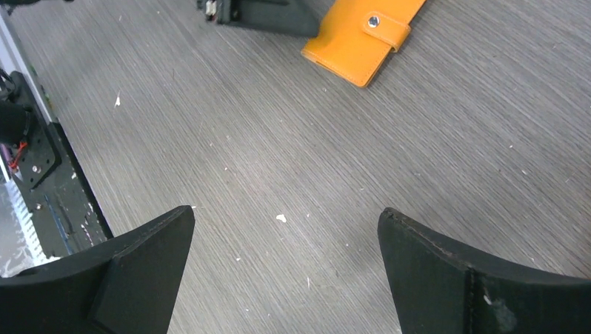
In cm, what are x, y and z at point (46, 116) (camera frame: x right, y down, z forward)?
(-36.8, -7.4, 46.3)

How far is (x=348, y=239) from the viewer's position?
11.19 inches

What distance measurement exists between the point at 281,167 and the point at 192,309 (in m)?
0.178

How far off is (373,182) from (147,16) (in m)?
0.365

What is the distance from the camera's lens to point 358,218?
28.4cm

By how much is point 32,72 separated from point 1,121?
0.382 feet

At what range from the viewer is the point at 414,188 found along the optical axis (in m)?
0.271

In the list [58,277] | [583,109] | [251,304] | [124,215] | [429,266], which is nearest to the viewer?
[58,277]

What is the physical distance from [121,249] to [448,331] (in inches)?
3.67

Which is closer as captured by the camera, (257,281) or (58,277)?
(58,277)

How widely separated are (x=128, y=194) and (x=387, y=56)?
1.089 ft

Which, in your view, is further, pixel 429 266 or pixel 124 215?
pixel 124 215

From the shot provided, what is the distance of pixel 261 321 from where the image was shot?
302mm

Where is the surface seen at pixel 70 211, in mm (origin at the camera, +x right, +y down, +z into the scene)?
(-300, 59, 417)

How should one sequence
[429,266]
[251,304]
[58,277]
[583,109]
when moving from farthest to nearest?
[251,304] > [583,109] > [429,266] > [58,277]

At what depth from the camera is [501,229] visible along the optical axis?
24.4 cm

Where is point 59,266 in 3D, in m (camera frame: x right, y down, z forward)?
(-0.058, 0.024, 0.076)

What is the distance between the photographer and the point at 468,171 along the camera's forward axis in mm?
258

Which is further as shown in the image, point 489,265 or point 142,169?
point 142,169

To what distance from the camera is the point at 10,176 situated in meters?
0.475

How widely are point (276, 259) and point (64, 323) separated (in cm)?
25.1

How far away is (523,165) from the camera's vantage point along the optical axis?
24.6 cm

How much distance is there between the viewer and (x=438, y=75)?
0.278 metres
